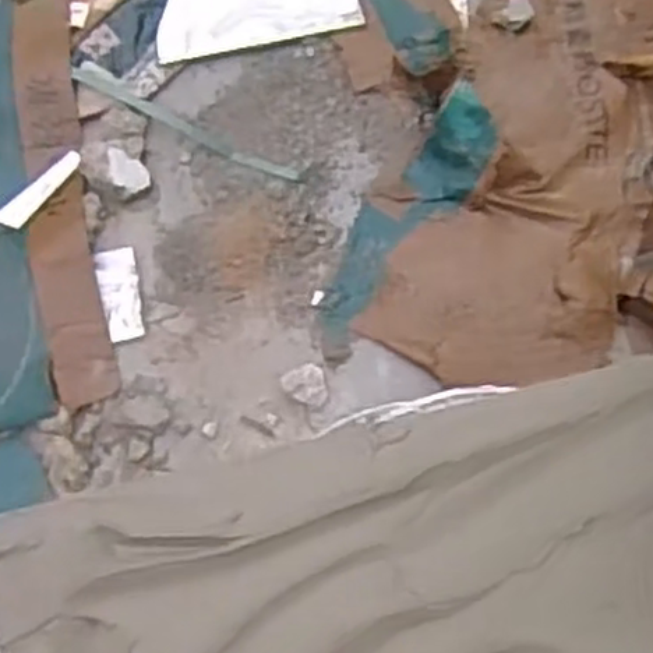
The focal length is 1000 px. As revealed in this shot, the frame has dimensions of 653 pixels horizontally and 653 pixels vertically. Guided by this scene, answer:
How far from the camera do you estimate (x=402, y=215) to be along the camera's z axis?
1098 mm

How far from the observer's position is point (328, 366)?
1.058 m

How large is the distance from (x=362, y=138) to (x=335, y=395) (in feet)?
0.951

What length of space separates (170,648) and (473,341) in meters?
0.559

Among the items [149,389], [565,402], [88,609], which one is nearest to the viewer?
[88,609]

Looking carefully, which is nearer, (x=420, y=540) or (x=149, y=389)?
(x=420, y=540)

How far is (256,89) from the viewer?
1.119 meters

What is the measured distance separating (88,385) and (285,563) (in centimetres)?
45.6

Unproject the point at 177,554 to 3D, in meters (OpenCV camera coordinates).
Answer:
(-0.092, 0.142, 0.622)

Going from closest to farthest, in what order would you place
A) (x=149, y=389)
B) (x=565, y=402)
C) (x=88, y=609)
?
(x=88, y=609)
(x=565, y=402)
(x=149, y=389)

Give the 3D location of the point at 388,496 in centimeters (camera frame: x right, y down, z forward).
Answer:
(4.0, 11.0, 65.0)

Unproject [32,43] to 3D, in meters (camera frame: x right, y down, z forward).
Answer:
(-0.322, -0.310, 1.086)

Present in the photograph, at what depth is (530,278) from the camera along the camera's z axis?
3.591ft

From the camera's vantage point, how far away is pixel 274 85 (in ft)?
3.672

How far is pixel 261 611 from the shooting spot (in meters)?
0.625

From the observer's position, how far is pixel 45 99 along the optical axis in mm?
1071

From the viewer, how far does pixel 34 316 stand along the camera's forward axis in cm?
103.0

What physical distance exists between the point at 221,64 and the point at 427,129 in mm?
245

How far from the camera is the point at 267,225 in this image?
108.1 centimetres

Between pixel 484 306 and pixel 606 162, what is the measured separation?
220mm

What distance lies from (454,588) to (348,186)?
558 mm

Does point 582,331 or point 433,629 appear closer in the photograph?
point 433,629

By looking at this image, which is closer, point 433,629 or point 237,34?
point 433,629
